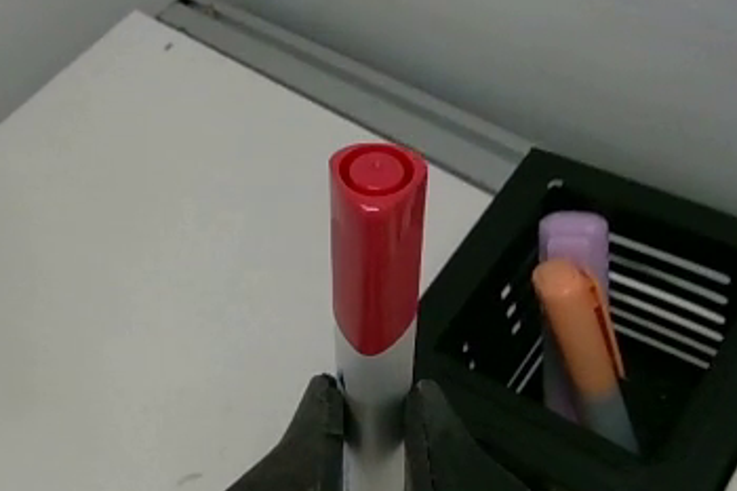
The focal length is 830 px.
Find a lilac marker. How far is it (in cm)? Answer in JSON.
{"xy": [573, 237], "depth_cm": 27.2}
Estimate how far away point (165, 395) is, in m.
0.439
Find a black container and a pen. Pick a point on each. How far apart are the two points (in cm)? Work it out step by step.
Black container: pixel (712, 296), depth ≈ 27.6 cm
Pen: pixel (573, 300), depth ≈ 25.7 cm
Difference across the image ≈ 5.1 cm
Depth difference = 27.6 − 25.7 = 1.9 cm
Total distance = √(difference across the image² + depth difference²) = √(5.1² + 1.9²) = 5.4 cm
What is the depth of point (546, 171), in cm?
29.0
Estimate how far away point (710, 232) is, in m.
0.260
